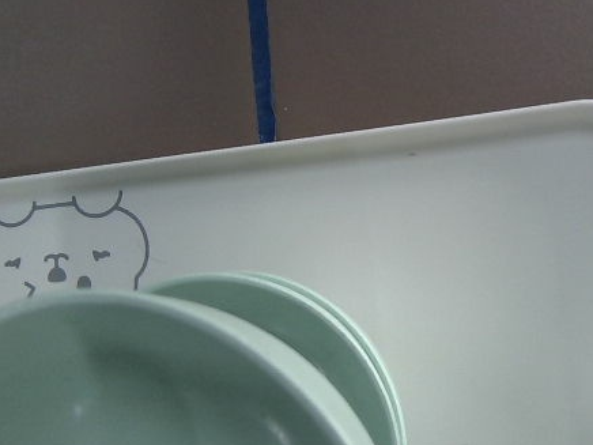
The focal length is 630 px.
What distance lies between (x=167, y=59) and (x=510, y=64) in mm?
177

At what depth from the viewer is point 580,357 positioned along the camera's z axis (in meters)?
0.26

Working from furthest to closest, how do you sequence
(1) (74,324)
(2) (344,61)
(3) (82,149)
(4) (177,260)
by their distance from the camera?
(3) (82,149) → (4) (177,260) → (2) (344,61) → (1) (74,324)

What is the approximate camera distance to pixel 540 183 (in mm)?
273

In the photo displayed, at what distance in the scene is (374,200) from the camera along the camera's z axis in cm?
29.7

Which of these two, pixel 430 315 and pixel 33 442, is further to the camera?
pixel 430 315

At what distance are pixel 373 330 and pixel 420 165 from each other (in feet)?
0.26

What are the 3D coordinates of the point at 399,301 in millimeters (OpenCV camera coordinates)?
(48, 37, 290)

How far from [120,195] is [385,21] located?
16.5cm

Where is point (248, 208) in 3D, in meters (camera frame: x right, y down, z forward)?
(-0.024, -0.007, 0.318)

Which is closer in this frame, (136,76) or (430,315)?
(430,315)

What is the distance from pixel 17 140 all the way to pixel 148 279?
117 millimetres

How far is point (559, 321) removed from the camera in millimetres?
266

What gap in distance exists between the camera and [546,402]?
0.27 metres

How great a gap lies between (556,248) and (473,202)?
0.04 meters

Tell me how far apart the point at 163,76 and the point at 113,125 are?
3.9 cm

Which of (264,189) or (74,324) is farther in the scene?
(264,189)

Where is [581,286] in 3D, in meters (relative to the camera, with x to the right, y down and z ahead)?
(0.124, 0.028, 0.264)

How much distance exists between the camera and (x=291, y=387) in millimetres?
196

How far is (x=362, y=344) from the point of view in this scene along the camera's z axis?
0.961 ft

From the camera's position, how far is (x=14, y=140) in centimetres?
37.0

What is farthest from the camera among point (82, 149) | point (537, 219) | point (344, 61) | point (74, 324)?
point (82, 149)

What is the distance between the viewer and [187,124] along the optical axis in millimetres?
335
